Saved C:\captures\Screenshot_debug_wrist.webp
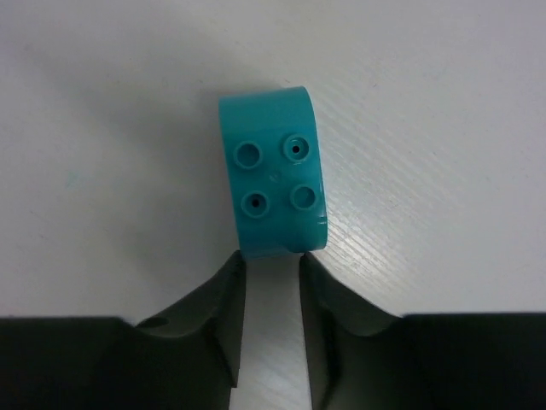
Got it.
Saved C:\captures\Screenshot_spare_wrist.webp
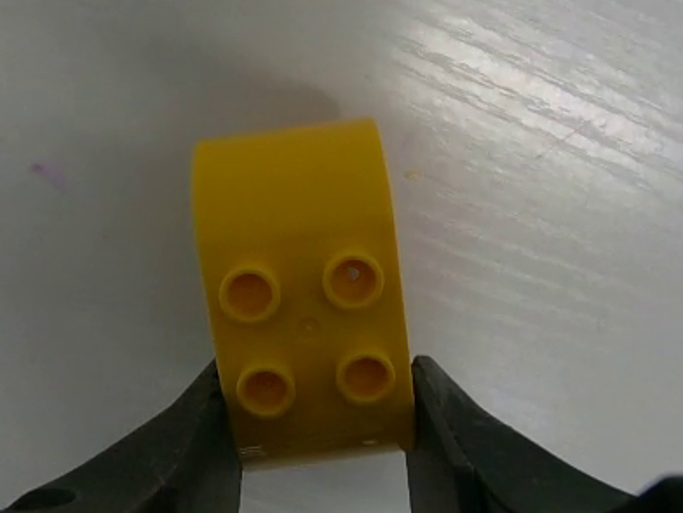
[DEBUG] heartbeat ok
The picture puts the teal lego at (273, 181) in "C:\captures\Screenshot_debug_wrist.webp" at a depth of 114 mm.
